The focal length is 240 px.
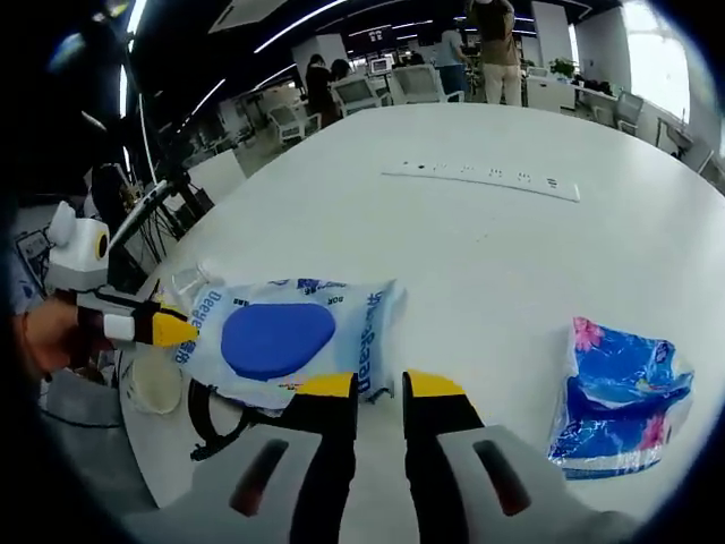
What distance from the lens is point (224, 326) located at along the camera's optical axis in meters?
0.185

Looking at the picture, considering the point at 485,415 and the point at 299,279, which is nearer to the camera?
the point at 485,415

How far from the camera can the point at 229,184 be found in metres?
1.669

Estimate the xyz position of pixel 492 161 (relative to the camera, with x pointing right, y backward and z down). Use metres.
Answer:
(0.183, -0.317, -0.161)

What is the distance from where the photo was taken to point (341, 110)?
2428mm

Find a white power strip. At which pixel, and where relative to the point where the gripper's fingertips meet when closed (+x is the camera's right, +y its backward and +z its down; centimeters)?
[482,177], offset (13.5, -16.3, -17.5)

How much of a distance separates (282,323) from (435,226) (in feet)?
0.578

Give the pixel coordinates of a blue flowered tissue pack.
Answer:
(617,398)

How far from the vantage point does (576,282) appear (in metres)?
0.151

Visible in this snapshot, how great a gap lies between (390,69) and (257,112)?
3707 mm

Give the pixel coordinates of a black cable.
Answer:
(210, 421)

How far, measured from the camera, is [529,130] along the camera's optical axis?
395mm

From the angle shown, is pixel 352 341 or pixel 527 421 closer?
pixel 527 421

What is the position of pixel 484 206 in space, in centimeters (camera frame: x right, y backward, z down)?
(12.3, -24.6, -6.6)

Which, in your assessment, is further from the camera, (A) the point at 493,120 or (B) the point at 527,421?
(A) the point at 493,120

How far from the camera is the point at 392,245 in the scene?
0.781 ft

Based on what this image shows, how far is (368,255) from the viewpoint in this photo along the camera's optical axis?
236mm

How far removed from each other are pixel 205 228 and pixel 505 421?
60.0 cm

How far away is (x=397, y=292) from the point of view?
0.617 feet

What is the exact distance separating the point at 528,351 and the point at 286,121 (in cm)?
338.4
